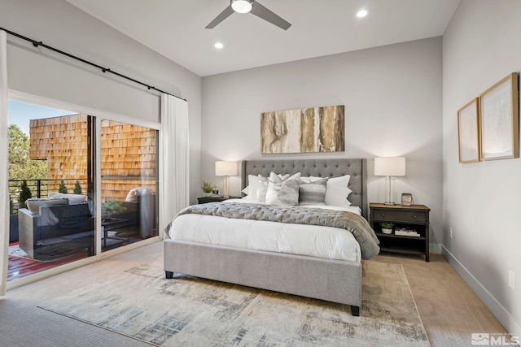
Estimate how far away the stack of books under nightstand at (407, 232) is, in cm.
353.5
